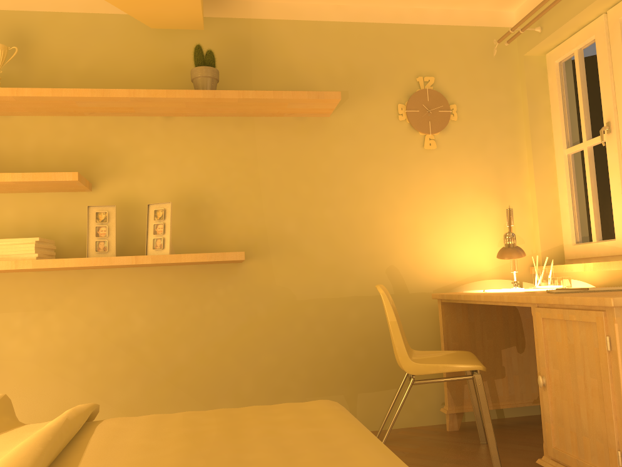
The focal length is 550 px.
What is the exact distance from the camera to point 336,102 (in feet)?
9.48

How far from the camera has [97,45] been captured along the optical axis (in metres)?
2.94

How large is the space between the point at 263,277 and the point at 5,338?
4.27 ft

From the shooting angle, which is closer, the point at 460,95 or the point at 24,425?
the point at 24,425

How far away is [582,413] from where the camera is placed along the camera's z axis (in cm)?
184

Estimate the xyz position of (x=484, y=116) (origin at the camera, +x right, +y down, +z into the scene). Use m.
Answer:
(1.03, -0.70, 3.29)

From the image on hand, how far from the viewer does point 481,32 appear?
3343mm

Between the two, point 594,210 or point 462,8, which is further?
point 462,8

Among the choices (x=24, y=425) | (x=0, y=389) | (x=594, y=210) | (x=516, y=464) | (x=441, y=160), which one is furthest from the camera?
(x=441, y=160)

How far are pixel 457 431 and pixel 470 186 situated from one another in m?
1.36

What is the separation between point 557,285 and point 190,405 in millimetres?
1972

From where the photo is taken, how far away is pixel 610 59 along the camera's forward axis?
280 centimetres

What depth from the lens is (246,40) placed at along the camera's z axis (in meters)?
3.09

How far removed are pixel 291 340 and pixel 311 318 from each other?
0.52ft

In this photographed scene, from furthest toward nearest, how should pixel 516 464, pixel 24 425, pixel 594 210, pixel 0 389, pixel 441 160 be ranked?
1. pixel 441 160
2. pixel 594 210
3. pixel 0 389
4. pixel 516 464
5. pixel 24 425

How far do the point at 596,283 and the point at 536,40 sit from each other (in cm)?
142

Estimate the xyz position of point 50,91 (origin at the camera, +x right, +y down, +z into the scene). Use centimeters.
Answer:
(-122, -66, 259)

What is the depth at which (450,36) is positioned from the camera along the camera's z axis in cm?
330

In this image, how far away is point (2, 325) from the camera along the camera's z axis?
273cm

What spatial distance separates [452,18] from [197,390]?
2582 mm

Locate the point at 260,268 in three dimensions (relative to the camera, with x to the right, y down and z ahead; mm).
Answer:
(-270, 186, 2976)

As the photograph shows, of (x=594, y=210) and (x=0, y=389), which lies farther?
(x=594, y=210)

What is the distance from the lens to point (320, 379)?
9.76 ft
